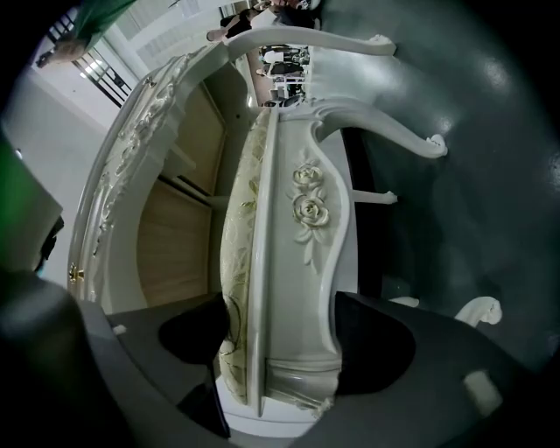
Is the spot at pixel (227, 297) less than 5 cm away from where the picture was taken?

no

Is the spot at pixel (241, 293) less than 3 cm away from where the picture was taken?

no

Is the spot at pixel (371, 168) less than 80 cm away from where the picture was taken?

yes

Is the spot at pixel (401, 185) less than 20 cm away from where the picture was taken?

no

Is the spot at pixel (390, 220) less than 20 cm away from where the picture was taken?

no

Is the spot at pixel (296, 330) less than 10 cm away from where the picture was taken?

yes

